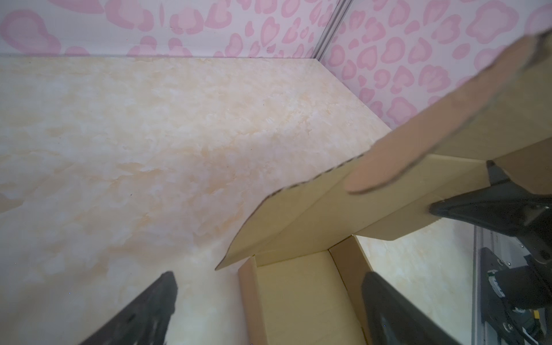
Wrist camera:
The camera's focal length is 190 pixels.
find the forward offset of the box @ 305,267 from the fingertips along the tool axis 11.1 cm
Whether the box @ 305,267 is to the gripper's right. Yes
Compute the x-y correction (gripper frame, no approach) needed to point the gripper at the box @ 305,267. Right by 4.7 cm, down by 13.2 cm
